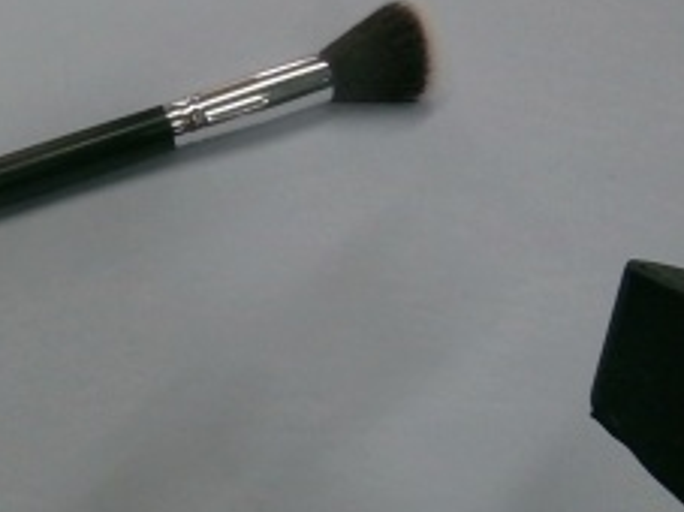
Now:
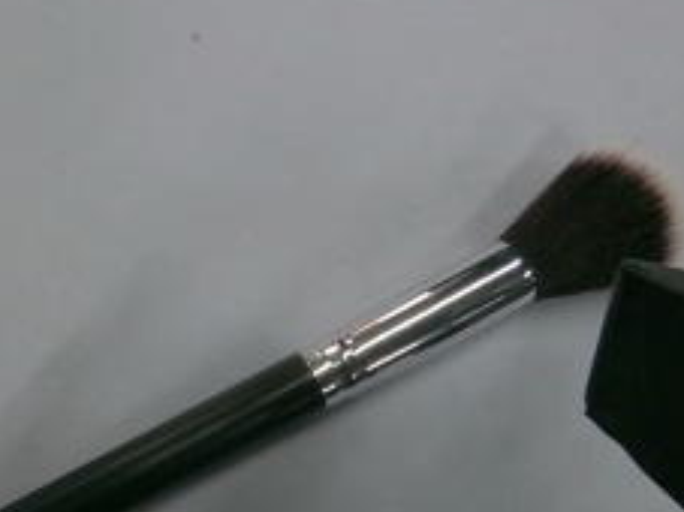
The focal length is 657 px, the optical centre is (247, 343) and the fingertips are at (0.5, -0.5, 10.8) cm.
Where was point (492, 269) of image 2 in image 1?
[304, 67]
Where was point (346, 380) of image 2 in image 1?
[191, 125]
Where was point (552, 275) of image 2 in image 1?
[352, 89]
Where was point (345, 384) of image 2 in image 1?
[190, 128]
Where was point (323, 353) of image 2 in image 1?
[176, 104]
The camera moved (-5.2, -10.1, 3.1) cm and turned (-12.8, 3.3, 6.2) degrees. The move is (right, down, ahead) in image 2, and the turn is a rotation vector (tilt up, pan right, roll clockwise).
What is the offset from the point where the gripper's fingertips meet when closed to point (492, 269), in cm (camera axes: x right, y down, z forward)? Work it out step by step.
Same point in image 1: (304, 67)
Lens distortion: small
With the camera's turn undone = (304, 67) rotated by (12.8, -3.3, -6.2) degrees = (228, -129)
Shift in y = -129 - 269 = -398 px
Pixels from centre = -129 - 343 = -472 px
Depth = (focal length * move down - pixels from centre * move ahead) / shift = (657 * (-10.1) - (-472) * 3.1) / (-398) = (-6635.7 - (-1463.2)) / (-398) = -5172.5 / (-398) = 13.0 cm
Right of the camera = (x - centre x) * depth / focal length = (492 - 247) * 13.0 / 657 = 4.8 cm
Down from the camera = (y - centre y) * depth / focal length = (269 - 343) * 13.0 / 657 = -1.5 cm
Offset = (right, down, depth) - fingertips = (4.8, -1.5, 13.0) - (0.5, -0.5, 10.8) = (4.3, -1.0, 2.2) cm
Would the fingertips close on that exact spot? no
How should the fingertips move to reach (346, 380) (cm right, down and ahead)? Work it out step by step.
Same point in image 1: (191, 125)
Lens distortion: small
With the camera's turn undone = (191, 125) rotated by (12.8, -3.3, -6.2) degrees = (110, -46)
Shift in y = -46 - 380 = -426 px
Pixels from centre = -46 - 343 = -389 px
Depth = (focal length * move down - pixels from centre * move ahead) / shift = (657 * (-10.1) - (-389) * 3.1) / (-426) = (-6635.7 - (-1205.9)) / (-426) = -5429.8 / (-426) = 12.7 cm
Right of the camera = (x - centre x) * depth / focal length = (346 - 247) * 12.7 / 657 = 1.9 cm
Down from the camera = (y - centre y) * depth / focal length = (380 - 343) * 12.7 / 657 = 0.7 cm
Offset = (right, down, depth) - fingertips = (1.9, 0.7, 12.7) - (0.5, -0.5, 10.8) = (1.4, 1.2, 1.9) cm
Would the fingertips close on that exact spot? maybe
